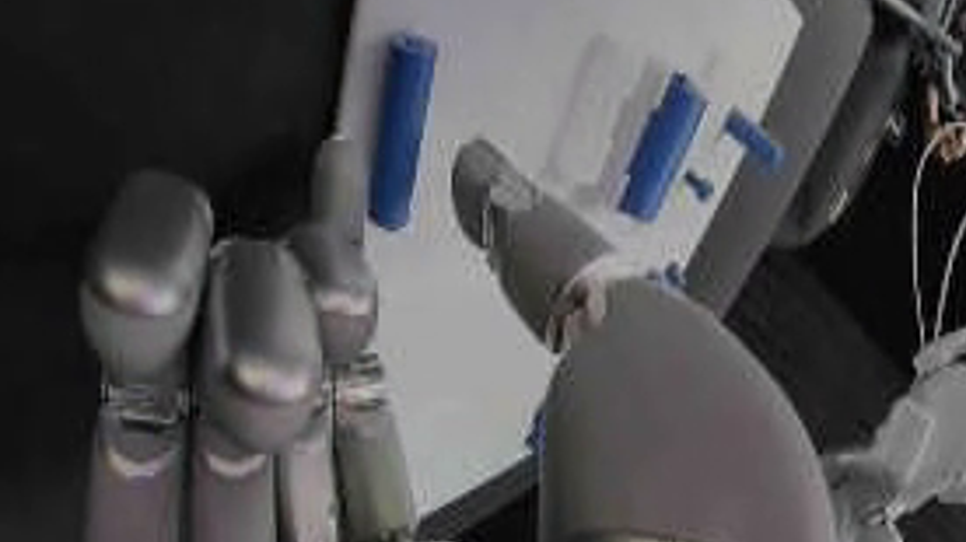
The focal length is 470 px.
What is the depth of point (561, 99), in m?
0.187
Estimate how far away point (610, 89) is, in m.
0.201
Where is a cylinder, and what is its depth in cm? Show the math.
Location: (659, 141)
Opposite edges: (631, 214), (691, 84)
Span in the image = sqrt((691 - 631)^2 + (214 - 84)^2) = 143 px
Real span ≈ 6.0 cm
Depth = focal length * real span / span in the image = 470 * 6.0 / 143 = 19.7 cm
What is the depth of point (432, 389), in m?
0.252
